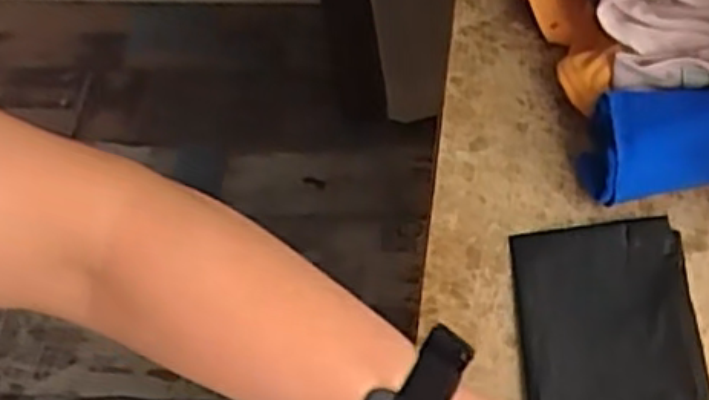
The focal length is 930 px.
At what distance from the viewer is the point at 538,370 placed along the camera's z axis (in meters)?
0.47

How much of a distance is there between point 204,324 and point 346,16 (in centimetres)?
135.8

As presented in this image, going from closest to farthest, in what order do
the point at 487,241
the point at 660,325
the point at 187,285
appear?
the point at 187,285 < the point at 660,325 < the point at 487,241

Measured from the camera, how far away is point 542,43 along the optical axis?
59.7 cm

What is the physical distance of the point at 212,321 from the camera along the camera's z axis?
0.36 m

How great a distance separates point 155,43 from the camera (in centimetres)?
188.0

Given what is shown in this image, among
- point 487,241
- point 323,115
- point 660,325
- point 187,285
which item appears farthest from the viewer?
point 323,115

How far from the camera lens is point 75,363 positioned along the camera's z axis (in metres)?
1.50

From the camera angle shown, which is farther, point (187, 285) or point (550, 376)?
point (550, 376)

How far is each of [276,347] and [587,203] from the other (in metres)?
0.23

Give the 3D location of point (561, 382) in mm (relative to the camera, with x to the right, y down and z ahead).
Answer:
(104, 92, 461)

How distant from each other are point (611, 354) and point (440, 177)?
15.3 centimetres

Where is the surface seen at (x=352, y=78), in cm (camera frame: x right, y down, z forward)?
(-0.1, -21.4, 167.7)

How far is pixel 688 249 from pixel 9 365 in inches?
49.09

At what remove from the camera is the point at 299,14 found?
1.74 metres

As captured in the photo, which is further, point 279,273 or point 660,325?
point 660,325

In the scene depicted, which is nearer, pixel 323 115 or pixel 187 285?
pixel 187 285

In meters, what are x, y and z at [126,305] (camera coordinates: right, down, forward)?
(-0.084, 0.039, 0.359)

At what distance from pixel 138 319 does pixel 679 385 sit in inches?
10.16

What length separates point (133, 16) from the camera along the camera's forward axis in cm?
186.8

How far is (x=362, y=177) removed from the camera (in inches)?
66.73

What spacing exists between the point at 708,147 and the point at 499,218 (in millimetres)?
123

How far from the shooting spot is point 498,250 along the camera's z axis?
512 millimetres
